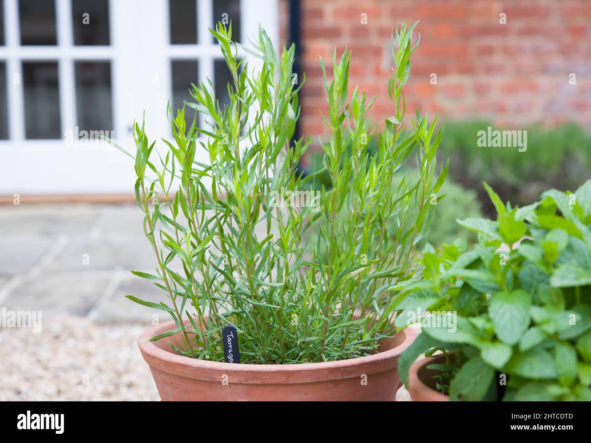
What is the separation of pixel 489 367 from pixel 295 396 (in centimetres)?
32

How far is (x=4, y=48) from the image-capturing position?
506 centimetres

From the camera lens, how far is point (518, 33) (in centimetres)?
495

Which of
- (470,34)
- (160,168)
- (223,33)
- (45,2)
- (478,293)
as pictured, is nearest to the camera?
(478,293)

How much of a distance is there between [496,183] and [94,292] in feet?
8.81

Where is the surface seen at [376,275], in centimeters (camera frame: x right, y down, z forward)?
(14, 9, 105)

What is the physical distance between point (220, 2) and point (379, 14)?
53.6 inches

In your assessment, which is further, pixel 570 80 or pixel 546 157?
pixel 570 80

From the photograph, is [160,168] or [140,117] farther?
[140,117]

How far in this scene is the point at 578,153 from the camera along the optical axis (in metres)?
4.11

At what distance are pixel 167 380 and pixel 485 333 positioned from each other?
0.55 meters

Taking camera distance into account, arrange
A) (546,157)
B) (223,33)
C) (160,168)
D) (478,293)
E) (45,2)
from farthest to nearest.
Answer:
(45,2)
(546,157)
(160,168)
(223,33)
(478,293)

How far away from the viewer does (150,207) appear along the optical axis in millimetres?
4624

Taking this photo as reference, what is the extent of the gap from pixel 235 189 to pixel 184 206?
0.36 ft

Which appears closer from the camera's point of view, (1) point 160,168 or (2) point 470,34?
(1) point 160,168

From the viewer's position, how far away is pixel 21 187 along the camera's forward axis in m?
5.13

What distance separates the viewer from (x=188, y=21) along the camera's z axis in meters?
5.20

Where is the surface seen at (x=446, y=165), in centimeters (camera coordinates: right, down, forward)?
(24, -9, 97)

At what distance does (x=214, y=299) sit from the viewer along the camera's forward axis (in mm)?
1062

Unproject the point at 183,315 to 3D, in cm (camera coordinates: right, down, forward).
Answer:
(-44, 36, 235)

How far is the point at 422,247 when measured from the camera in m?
3.38

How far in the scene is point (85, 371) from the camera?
2300 mm

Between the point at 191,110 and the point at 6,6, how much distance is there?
2.00 meters
